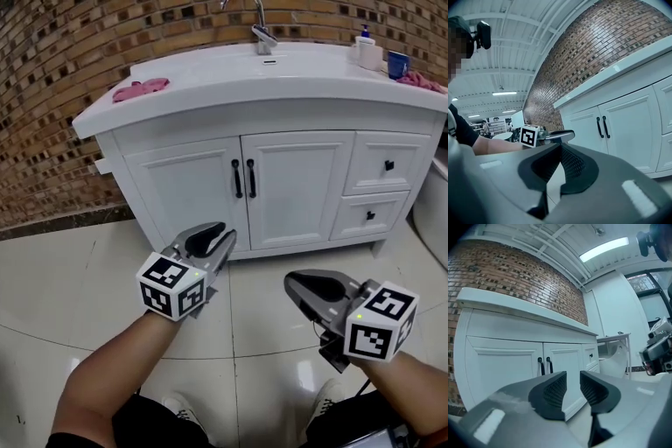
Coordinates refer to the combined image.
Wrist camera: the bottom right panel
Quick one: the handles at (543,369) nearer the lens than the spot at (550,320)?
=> Yes.
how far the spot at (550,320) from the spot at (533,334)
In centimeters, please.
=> 10.5
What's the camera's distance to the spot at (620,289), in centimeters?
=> 122.1
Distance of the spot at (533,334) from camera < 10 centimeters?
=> No.
